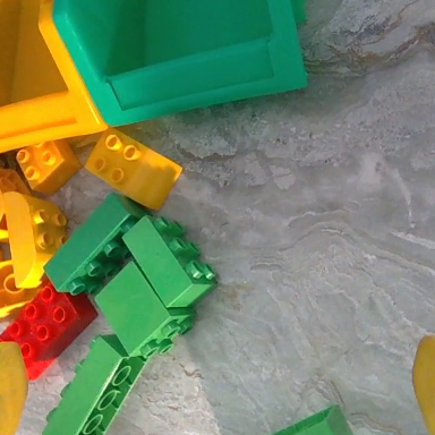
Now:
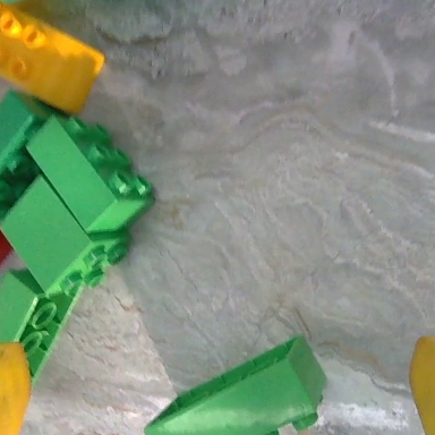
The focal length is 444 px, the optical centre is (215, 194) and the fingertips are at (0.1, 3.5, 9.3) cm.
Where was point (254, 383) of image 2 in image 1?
out of view
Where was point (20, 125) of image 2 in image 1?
[120, 220]
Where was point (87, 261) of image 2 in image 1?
[164, 331]
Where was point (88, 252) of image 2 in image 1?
[166, 323]
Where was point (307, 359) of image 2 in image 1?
[342, 425]
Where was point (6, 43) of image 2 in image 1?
[109, 155]
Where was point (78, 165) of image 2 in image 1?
[162, 254]
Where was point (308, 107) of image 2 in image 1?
[343, 217]
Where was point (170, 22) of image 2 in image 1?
[235, 145]
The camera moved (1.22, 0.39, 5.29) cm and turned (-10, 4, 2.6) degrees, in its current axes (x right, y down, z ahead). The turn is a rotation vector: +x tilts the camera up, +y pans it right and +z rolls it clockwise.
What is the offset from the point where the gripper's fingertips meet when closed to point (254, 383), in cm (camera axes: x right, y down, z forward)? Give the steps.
Match in image 1: out of view, so can't triangulate
Depth ~ 15.0 cm
Right of the camera = (x - centre x) * depth / focal length = (254 - 215) * 15.0 / 444 = 1.3 cm
Down from the camera = (y - centre y) * depth / focal length = (383 - 194) * 15.0 / 444 = 6.4 cm
From the fingertips = (right, down, depth) - fingertips = (1.3, 6.4, 15.0) - (0.1, 3.5, 9.3) = (1.2, 2.9, 5.7) cm
Between the fingers? no
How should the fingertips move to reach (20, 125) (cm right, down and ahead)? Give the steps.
Match in image 1: (120, 220)
Lens distortion: small
With the camera's turn undone = (120, 220) rotated by (10, -4, -2.6) degrees = (86, 147)
Shift in x = 86 - 20 = 66 px
Pixels from centre = 86 - 215 = -129 px
Depth = (focal length * move right - pixels from centre * move ahead) / shift = (444 * 1.22 - (-129) * 5.29) / 66 = (541.68 - (-682.41)) / 66 = 1224.09 / 66 = 18.5 cm
Right of the camera = (x - centre x) * depth / focal length = (20 - 215) * 18.5 / 444 = -8.1 cm
Down from the camera = (y - centre y) * depth / focal length = (125 - 194) * 18.5 / 444 = -2.9 cm
From the fingertips = (right, down, depth) - fingertips = (-8.1, -2.9, 18.5) - (0.1, 3.5, 9.3) = (-8.2, -6.4, 9.2) cm
Between the fingers? no
